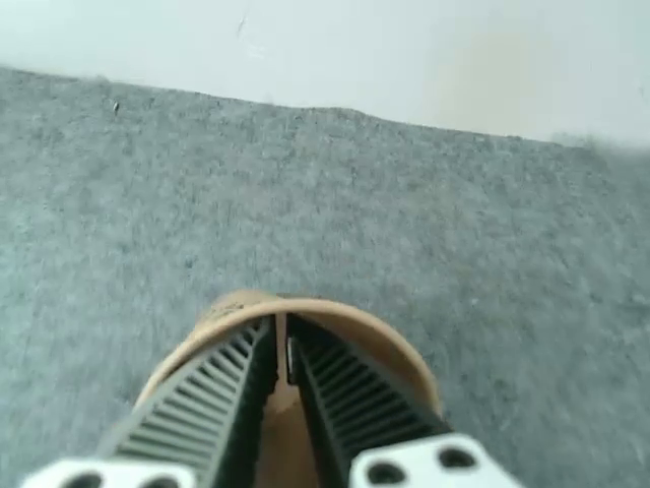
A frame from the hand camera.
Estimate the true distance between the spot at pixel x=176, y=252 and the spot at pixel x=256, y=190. Around 0.055 m, point to point.
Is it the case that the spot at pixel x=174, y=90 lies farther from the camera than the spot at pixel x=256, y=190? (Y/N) Y.
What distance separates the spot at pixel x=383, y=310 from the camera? 0.216 m from the camera.
